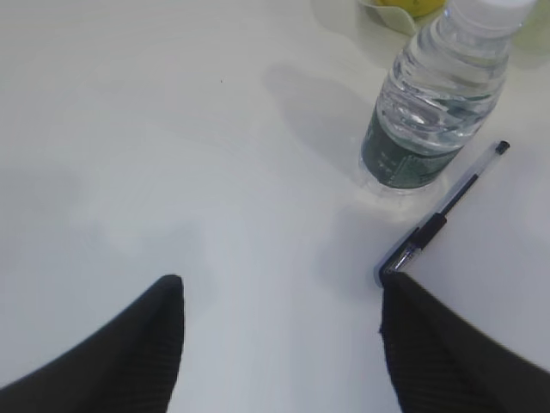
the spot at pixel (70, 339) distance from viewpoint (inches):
11.4
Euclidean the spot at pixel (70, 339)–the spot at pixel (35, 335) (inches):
1.0
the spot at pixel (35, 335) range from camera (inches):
11.5
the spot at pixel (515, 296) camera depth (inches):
11.6
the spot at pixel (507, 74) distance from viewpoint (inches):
14.1
